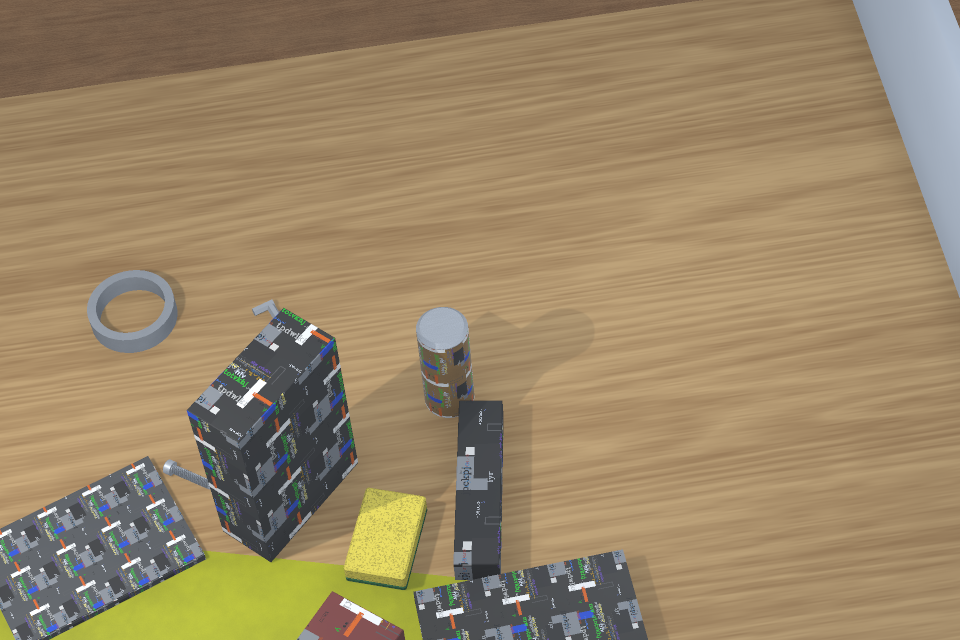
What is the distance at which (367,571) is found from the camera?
198.7 centimetres

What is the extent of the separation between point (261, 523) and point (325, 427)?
0.113 meters

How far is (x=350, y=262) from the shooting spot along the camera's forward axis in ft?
7.380

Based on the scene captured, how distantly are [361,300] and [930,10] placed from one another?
68.9 cm

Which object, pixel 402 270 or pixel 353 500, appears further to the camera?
pixel 402 270

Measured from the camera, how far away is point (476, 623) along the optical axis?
195.3cm

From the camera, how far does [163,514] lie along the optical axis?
6.739 ft

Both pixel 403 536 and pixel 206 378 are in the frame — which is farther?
pixel 206 378

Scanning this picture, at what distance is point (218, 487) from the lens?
77.32 inches

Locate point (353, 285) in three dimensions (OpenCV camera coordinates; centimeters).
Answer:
(-14.1, -3.8, 223.0)

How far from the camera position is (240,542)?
6.694ft

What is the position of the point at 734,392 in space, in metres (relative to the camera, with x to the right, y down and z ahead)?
(0.269, 0.077, 2.122)

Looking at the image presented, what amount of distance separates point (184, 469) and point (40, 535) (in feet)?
0.525

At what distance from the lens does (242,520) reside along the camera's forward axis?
1989 millimetres

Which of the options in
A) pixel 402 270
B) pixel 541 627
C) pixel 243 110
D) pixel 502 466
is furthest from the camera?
pixel 243 110

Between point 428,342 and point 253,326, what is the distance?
0.893 feet

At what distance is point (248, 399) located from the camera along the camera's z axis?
1.870 metres
